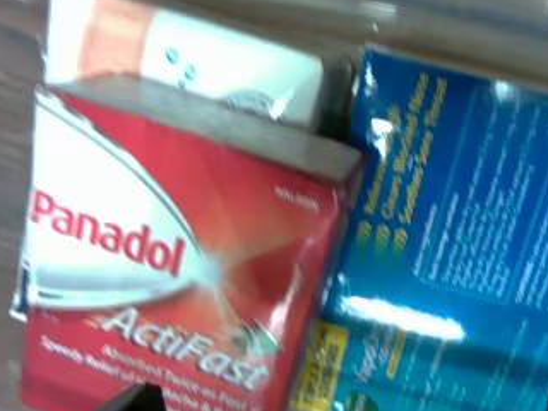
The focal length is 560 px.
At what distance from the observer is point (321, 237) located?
11.4 centimetres

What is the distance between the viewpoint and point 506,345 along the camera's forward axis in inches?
5.70

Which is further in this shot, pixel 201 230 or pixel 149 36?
pixel 149 36

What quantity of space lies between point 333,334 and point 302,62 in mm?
76

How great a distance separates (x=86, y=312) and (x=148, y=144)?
45 millimetres

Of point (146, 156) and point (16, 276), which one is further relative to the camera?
point (16, 276)

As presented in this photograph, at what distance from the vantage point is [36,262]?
0.451ft

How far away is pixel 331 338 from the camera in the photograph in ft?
0.525

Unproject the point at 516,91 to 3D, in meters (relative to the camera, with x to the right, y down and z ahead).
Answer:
(0.059, -0.028, 0.128)

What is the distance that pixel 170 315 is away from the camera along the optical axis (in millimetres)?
129

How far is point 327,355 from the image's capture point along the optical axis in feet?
0.534

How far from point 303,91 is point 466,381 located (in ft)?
0.303

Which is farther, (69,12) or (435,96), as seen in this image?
(69,12)

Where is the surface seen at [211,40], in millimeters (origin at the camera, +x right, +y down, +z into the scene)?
(-15, -41, 143)

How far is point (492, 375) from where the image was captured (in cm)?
14.9

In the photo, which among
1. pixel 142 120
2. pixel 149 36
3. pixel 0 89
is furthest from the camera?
pixel 0 89

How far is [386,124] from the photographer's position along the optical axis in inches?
5.49

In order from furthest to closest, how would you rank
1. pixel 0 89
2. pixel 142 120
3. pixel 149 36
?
pixel 0 89 > pixel 149 36 > pixel 142 120

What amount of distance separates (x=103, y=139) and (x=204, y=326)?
1.80 inches

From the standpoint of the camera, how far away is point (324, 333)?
0.525 ft

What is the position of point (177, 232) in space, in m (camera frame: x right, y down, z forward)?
(-0.020, 0.006, 0.123)

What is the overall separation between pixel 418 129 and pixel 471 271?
0.040 metres
